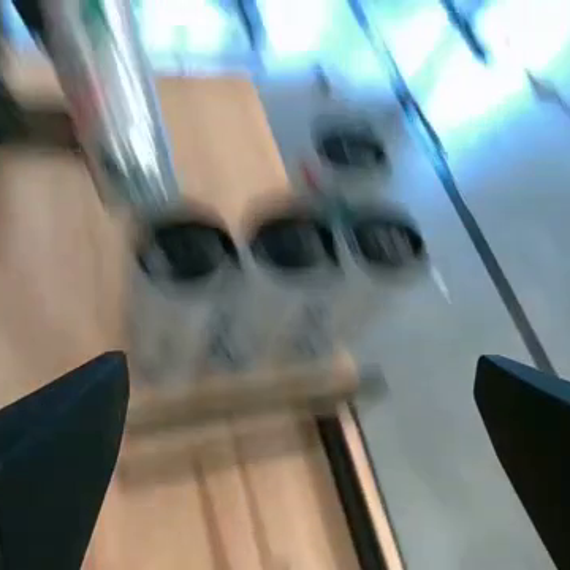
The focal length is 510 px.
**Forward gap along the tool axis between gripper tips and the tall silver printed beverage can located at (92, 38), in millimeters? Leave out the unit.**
225

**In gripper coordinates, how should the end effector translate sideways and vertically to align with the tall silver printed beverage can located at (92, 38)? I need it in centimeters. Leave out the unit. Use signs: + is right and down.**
(-11.0, -8.5)

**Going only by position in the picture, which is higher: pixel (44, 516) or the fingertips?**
the fingertips

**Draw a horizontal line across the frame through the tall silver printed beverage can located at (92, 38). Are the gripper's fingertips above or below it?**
below

